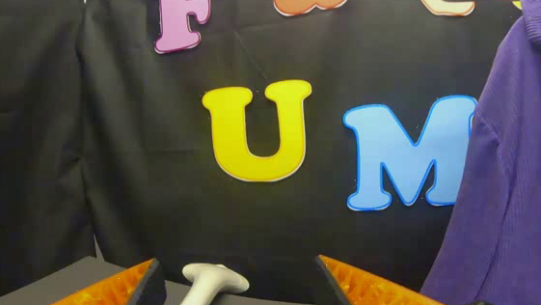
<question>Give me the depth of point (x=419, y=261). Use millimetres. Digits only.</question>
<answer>763</answer>
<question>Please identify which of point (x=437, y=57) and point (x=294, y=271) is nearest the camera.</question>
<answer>point (x=437, y=57)</answer>
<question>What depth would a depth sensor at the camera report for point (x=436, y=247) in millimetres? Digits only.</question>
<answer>753</answer>
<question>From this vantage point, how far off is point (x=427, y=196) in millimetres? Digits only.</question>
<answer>745</answer>
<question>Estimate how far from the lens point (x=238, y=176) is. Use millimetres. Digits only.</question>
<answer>859</answer>
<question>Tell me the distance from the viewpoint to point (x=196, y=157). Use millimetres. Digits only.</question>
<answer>877</answer>
